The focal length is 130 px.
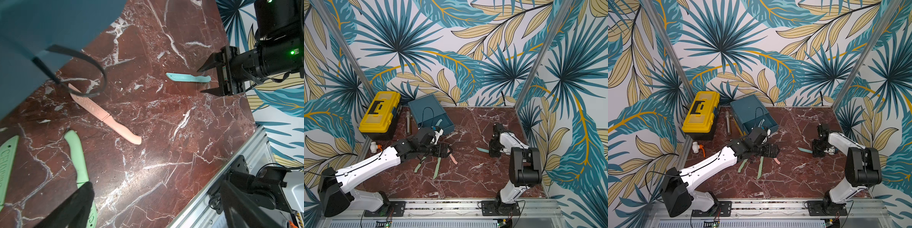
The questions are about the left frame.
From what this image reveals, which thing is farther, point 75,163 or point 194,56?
point 194,56

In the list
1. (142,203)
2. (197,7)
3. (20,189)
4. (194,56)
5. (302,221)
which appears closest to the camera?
(20,189)

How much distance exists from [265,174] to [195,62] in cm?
34.6

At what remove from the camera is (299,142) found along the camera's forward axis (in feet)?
1.580

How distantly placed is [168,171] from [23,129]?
0.935 ft

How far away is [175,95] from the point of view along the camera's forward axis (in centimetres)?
35.4

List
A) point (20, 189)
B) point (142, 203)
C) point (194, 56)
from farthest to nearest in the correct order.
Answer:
point (194, 56) > point (142, 203) > point (20, 189)

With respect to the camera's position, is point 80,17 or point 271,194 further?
point 271,194

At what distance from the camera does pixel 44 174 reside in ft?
0.696

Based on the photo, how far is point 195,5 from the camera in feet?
1.455

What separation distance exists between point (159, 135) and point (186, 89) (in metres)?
0.153

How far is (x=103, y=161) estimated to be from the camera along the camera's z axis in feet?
0.831

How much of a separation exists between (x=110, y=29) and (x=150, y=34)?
0.102 meters

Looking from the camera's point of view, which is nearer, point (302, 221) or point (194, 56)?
point (194, 56)

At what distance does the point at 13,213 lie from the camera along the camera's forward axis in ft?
0.630

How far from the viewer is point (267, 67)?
22.9 cm

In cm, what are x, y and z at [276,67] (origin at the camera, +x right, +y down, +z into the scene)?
(21.9, -7.6, 21.8)

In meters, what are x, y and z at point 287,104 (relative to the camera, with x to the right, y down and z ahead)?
(0.512, -0.035, 0.471)

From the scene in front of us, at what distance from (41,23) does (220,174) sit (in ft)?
1.571

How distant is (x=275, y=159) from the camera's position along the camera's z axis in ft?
1.879

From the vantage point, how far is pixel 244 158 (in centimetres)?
45.1

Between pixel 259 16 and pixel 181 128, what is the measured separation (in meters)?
0.259

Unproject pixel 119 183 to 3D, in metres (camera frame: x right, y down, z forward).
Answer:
(-0.065, 0.131, 0.262)
